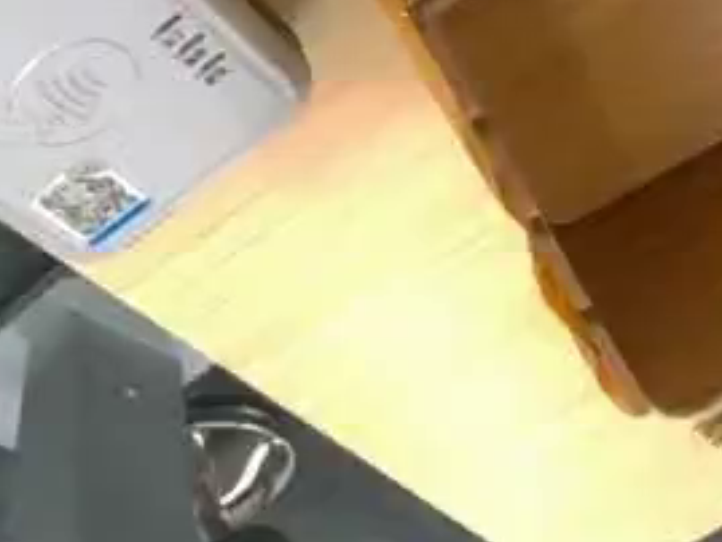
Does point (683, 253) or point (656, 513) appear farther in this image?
point (656, 513)

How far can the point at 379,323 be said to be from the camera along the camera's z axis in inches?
17.23

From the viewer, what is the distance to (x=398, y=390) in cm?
47.3

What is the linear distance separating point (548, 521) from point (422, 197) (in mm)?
273

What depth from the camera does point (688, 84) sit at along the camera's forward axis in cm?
28.8

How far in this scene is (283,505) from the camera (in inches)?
77.36

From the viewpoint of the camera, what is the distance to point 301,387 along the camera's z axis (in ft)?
1.485

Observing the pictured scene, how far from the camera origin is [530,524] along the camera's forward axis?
602 millimetres

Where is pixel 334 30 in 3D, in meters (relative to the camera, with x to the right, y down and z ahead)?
(-0.007, -0.067, 0.333)

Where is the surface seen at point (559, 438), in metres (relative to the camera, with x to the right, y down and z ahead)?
(0.094, 0.080, 0.544)

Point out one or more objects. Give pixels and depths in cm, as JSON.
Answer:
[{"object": "white card reader", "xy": [9, 20], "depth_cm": 26.8}]

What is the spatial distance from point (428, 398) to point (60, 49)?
0.829 feet

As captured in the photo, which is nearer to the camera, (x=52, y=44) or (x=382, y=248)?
(x=52, y=44)

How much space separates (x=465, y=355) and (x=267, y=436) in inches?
51.87

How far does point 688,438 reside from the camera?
0.582 m

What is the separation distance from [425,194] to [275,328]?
0.075 m

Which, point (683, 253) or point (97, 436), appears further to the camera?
point (97, 436)

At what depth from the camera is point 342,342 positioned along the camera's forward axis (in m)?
0.440
